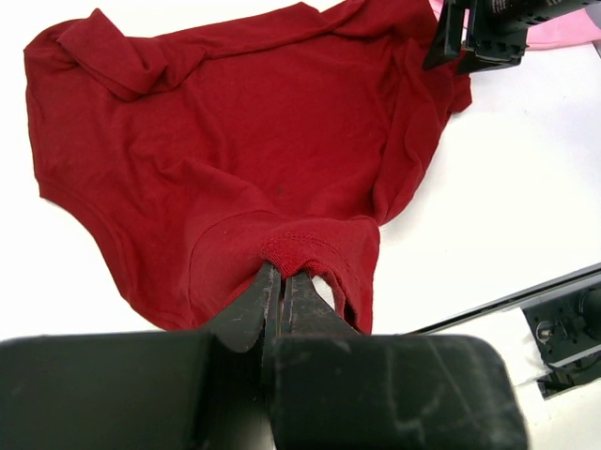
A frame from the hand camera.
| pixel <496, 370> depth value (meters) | 0.033 |
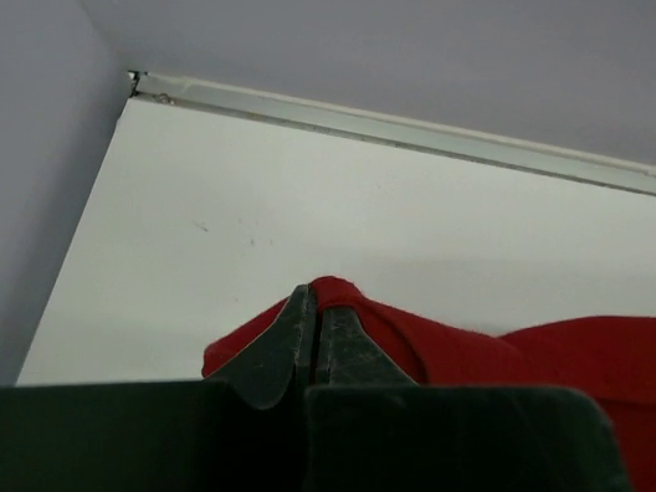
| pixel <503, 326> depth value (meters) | 0.460 |
